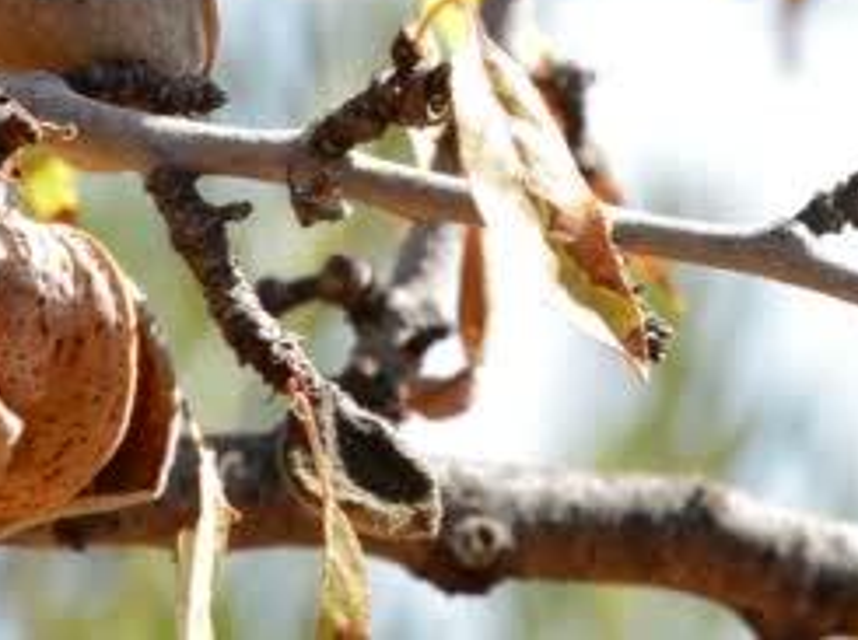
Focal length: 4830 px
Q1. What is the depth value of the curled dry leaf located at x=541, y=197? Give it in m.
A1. 0.511 m.

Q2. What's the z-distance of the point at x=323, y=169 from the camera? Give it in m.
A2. 0.506 m.

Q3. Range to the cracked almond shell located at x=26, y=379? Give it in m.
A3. 0.503 m.

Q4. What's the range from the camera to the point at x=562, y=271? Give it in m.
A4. 0.511 m.

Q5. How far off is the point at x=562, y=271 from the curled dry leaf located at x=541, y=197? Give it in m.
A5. 0.008 m.

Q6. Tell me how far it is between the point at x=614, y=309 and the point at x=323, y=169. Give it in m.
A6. 0.035 m.

